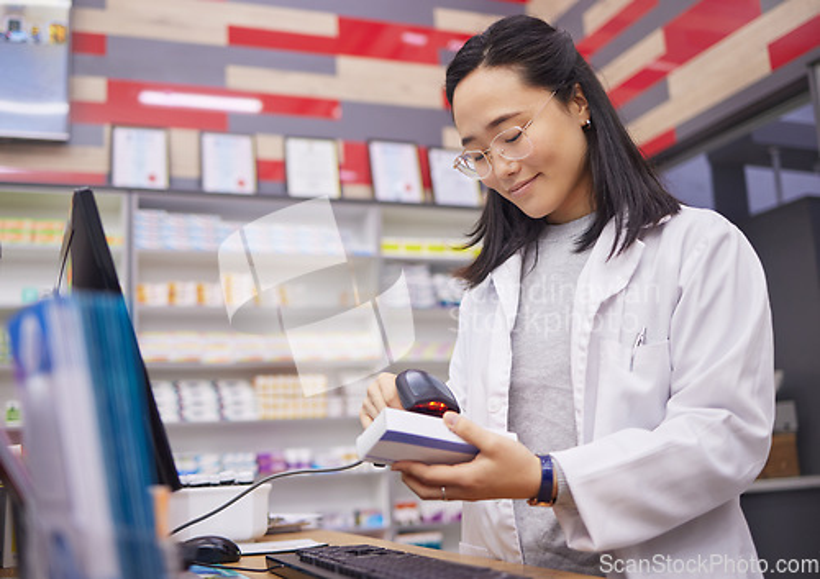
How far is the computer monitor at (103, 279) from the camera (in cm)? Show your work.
Edges: (80, 188), (173, 491)
Physical size ≈ 38.4 cm
Apparent size = √((173 − 80)² + (491 − 188)²) = 317 px
Focal length ≈ 760 px
Depth = focal length × physical size ÷ apparent size = 760 × 38.4 ÷ 317 = 92.1 cm
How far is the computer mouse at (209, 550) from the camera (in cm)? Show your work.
Edges: (178, 554), (237, 546)
Physical size ≈ 8.9 cm
Apparent size = √((237 − 178)² + (554 − 546)²) = 60 px
Depth = focal length × physical size ÷ apparent size = 760 × 8.9 ÷ 60 = 112.7 cm
